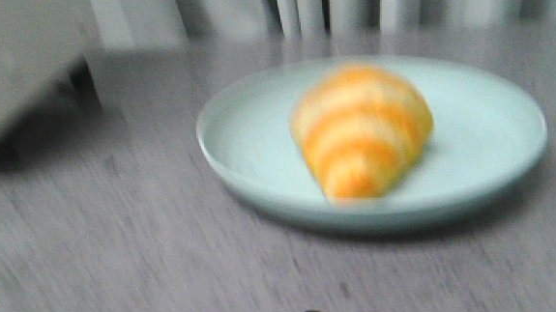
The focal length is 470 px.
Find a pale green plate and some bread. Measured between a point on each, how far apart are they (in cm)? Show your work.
Pale green plate: at (482, 173), depth ≈ 27.0 cm
Bread: at (362, 127), depth ≈ 25.2 cm
Difference across the image ≈ 7.4 cm
Depth difference = 27.0 − 25.2 = 1.8 cm
Distance = √(difference across the image² + depth difference²) = √(7.4² + 1.8²) = 7.6 cm
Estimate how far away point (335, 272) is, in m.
0.22
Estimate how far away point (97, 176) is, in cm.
31.7
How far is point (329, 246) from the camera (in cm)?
23.8
